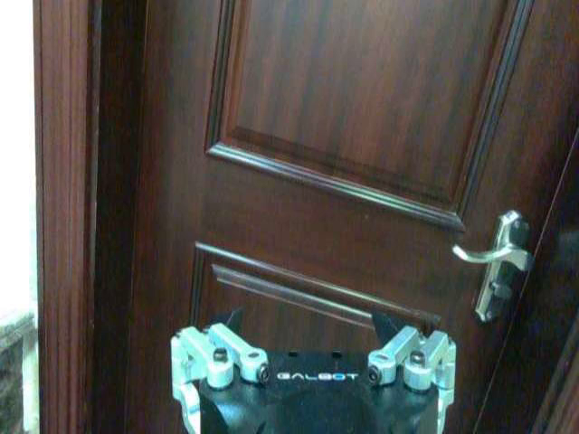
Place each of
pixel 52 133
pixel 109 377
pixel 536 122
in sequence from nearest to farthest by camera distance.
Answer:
pixel 52 133 → pixel 536 122 → pixel 109 377

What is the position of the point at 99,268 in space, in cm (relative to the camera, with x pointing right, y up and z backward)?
(-29.8, -5.8, -44.3)

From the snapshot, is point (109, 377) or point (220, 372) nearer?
point (220, 372)

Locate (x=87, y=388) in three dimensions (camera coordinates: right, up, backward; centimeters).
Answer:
(-33.2, -20.3, -46.5)

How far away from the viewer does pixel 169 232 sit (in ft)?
1.701

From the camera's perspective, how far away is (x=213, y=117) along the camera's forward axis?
480 millimetres

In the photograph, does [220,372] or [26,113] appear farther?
[26,113]

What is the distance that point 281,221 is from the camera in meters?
0.501

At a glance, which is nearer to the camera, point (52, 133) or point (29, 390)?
point (52, 133)

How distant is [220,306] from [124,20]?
36.5 cm

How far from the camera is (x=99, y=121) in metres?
0.399

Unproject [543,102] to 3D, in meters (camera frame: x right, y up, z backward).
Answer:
(0.363, 0.127, -0.436)

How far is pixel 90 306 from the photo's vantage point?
1.455 ft

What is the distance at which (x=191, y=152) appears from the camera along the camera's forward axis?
0.491 m

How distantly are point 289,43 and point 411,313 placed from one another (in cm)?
38.9

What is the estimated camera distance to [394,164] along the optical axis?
1.542ft

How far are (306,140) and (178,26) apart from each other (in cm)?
23.8

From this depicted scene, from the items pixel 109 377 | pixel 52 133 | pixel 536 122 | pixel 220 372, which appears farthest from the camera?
pixel 109 377

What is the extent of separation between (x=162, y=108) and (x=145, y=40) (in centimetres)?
7.8

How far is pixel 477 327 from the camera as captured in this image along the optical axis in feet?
1.647

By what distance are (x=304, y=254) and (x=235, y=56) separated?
0.867 feet

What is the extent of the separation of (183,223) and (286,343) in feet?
0.800

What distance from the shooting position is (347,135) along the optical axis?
46.9 cm
